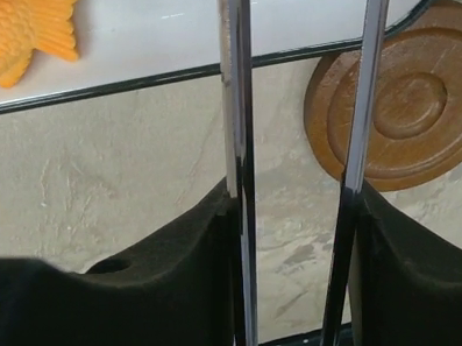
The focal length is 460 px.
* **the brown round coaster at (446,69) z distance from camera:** 22.4 centimetres
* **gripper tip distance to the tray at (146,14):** 9.0 centimetres
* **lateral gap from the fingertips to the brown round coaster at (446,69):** 7.4 centimetres right
